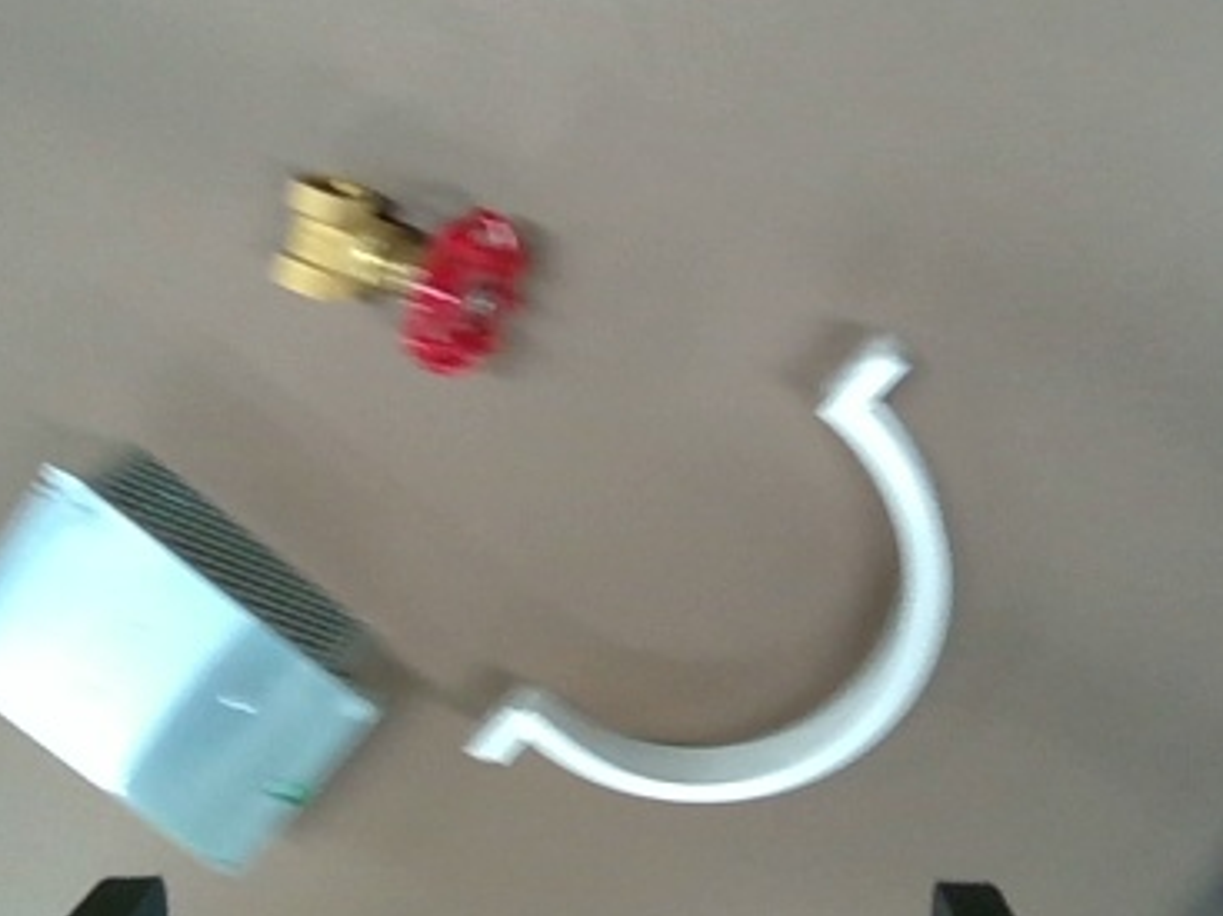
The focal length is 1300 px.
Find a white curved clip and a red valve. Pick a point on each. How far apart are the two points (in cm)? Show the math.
White curved clip: at (691, 774), depth ≈ 44.7 cm
Red valve: at (468, 291), depth ≈ 37.9 cm
Gap in the image plane ≈ 17.2 cm
Depth gap = 44.7 − 37.9 = 6.8 cm
Total distance = √(gap in the image plane² + depth gap²) = √(17.2² + 6.8²) = 18.5 cm
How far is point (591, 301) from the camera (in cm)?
41.6
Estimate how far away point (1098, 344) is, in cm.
39.8
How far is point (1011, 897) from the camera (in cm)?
46.9
